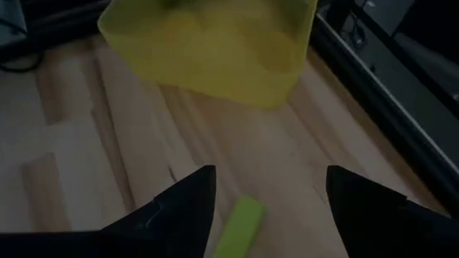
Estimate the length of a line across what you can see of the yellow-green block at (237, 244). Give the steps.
Real span ≈ 2.4 cm
Edges: (221, 236), (248, 249)
Span in the image = sqrt((248 - 221)^2 + (249 - 236)^2) = 30 px
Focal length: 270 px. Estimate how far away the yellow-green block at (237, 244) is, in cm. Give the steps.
Distance = focal length * real span / span in the image = 270 * 2.4 / 30 = 21.6 cm
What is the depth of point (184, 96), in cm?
27.8
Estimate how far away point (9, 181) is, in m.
0.233
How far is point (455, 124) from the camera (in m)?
1.244
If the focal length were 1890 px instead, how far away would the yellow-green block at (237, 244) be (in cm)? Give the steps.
Distance = focal length * real span / span in the image = 1890 * 2.4 / 30 = 151.2 cm
